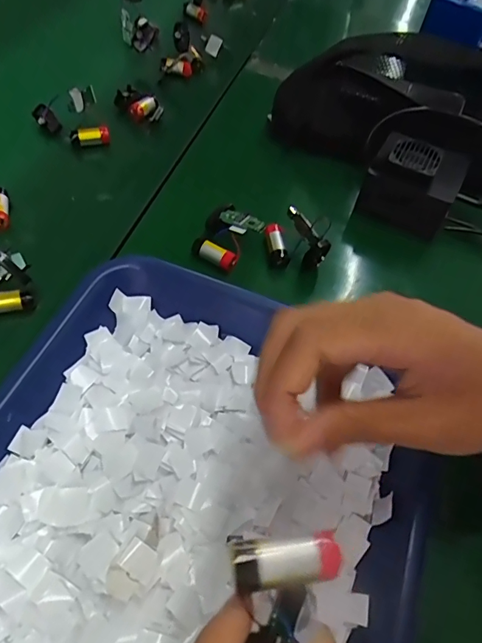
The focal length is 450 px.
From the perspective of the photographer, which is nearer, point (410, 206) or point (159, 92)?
point (410, 206)

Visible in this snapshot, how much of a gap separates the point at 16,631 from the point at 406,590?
200 mm

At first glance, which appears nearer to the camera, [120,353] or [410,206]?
[120,353]

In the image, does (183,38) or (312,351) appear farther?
(183,38)

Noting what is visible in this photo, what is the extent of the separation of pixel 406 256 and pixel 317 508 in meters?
0.283

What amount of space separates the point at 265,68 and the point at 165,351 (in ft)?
1.371

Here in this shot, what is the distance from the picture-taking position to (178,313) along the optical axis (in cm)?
32.9

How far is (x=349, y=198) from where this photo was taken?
1.740 ft

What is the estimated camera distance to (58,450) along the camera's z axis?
10.28 inches

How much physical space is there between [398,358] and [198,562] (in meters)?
0.151

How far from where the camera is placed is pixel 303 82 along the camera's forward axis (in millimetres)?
438

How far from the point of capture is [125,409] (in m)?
0.283

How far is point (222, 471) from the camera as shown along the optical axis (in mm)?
260

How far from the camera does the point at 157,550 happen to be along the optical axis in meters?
0.237

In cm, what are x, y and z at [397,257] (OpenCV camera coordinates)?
(15.6, -6.4, 44.8)

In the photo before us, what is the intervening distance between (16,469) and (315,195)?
1.498ft

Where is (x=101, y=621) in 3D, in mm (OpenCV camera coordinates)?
(-68, 146, 217)

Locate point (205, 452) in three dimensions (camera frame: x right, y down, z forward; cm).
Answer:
(-2.1, 7.8, 26.6)

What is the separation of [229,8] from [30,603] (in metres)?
0.754

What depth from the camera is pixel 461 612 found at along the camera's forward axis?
0.302 m

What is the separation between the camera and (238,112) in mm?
644

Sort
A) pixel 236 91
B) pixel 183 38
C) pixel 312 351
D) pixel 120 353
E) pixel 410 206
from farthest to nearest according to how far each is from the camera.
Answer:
pixel 236 91 > pixel 183 38 > pixel 410 206 > pixel 120 353 > pixel 312 351

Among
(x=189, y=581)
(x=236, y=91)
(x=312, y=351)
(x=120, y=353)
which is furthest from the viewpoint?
(x=236, y=91)
